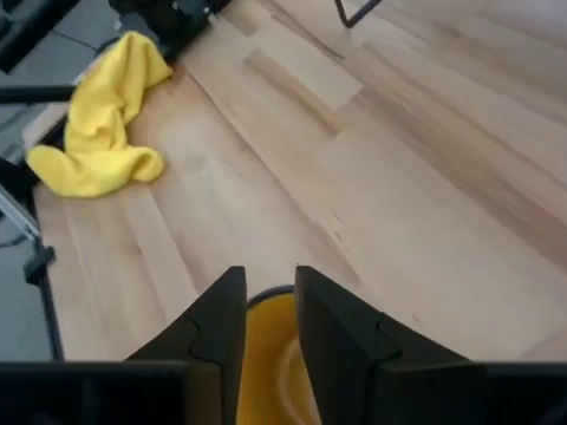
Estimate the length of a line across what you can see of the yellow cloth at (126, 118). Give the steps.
Actual size ≈ 24.6 cm
Opposite edges: (69, 197), (166, 65)
Size in the image = √((166 − 69)² + (197 − 65)²) = 164 px
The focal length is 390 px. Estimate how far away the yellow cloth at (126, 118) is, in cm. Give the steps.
Depth = focal length × actual size / size in the image = 390 × 24.6 / 164 = 58.5 cm
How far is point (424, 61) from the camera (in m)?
0.389
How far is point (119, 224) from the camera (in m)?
0.512
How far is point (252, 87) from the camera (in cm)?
49.5
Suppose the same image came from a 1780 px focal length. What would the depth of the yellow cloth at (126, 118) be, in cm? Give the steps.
Depth = focal length × actual size / size in the image = 1780 × 24.6 / 164 = 267.0 cm
